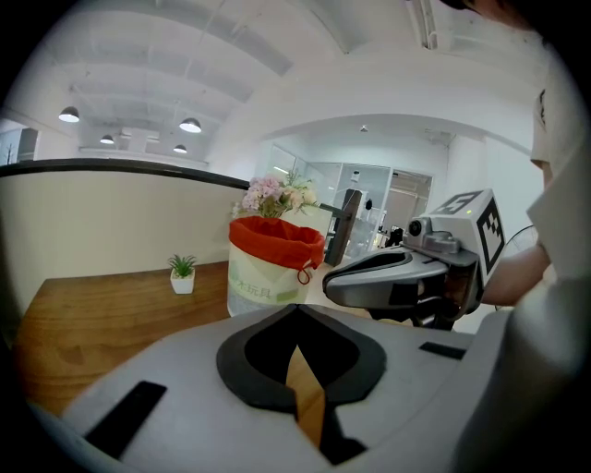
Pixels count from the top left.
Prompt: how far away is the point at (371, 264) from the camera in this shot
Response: 14.5 cm.

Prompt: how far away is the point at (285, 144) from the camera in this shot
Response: 326.0 cm.

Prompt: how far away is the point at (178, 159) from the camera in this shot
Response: 363.8 cm.

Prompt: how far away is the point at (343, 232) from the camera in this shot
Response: 148.5 cm.

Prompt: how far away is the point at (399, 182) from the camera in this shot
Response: 316.0 cm.

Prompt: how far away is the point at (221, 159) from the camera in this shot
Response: 361.9 cm.

